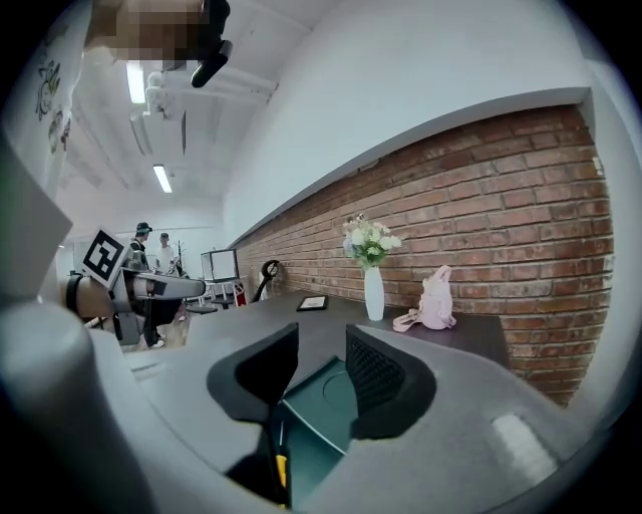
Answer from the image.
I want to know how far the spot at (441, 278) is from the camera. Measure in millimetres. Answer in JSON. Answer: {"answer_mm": 376}
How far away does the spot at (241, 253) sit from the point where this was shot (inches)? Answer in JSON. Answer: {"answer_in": 110.5}
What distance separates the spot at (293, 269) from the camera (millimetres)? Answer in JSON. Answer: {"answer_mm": 1272}
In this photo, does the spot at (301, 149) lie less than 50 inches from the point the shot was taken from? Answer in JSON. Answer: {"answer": true}
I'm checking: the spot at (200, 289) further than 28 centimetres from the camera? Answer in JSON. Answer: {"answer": false}
